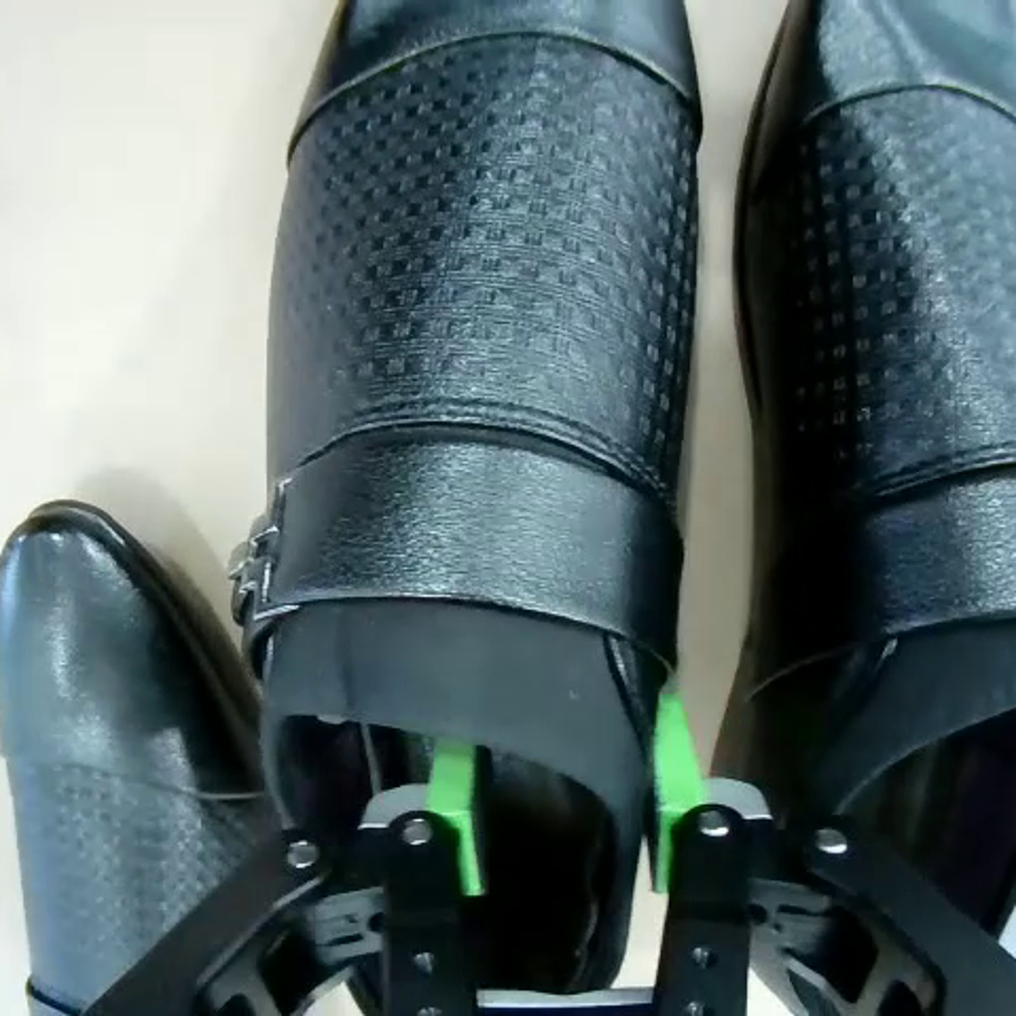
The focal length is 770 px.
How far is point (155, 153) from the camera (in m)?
0.159
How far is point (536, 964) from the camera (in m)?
0.126
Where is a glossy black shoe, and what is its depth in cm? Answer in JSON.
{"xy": [460, 572], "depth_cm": 10.1}
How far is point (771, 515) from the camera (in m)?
0.154
